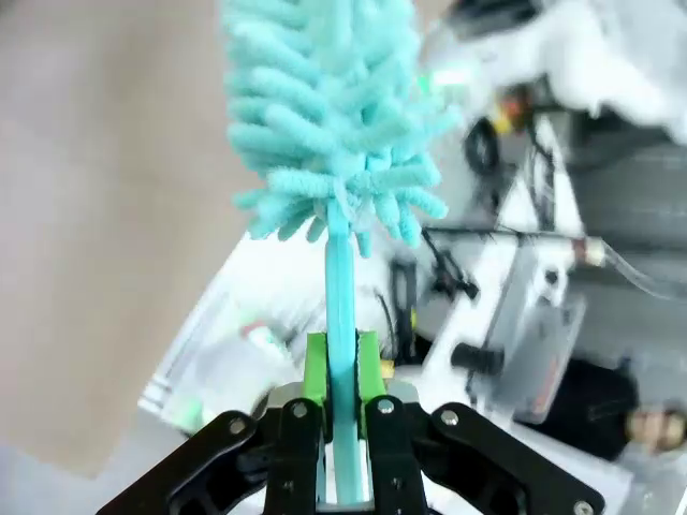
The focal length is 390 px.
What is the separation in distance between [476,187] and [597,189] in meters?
2.539

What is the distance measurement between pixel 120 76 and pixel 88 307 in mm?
243

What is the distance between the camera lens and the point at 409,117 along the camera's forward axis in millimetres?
112

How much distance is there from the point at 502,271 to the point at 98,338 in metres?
0.891

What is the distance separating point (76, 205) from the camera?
0.323 metres

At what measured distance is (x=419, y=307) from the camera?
88.1 cm

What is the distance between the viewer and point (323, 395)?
0.387ft

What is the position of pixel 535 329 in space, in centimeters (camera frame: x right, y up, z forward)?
(53.3, -18.7, 99.0)

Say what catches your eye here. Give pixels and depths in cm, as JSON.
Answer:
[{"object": "duster", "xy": [334, 129], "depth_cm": 11.2}]

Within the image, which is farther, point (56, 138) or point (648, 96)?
point (648, 96)

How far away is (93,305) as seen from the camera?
1.137ft

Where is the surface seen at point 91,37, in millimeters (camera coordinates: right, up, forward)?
(-263, 235, 294)

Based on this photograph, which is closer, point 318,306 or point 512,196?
point 318,306

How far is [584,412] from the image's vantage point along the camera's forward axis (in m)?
1.277

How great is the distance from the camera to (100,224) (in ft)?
1.123

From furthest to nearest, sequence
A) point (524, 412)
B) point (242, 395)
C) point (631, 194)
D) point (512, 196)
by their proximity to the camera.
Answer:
1. point (631, 194)
2. point (512, 196)
3. point (524, 412)
4. point (242, 395)

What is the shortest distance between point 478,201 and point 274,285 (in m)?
0.626

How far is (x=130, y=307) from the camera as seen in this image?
1.225ft
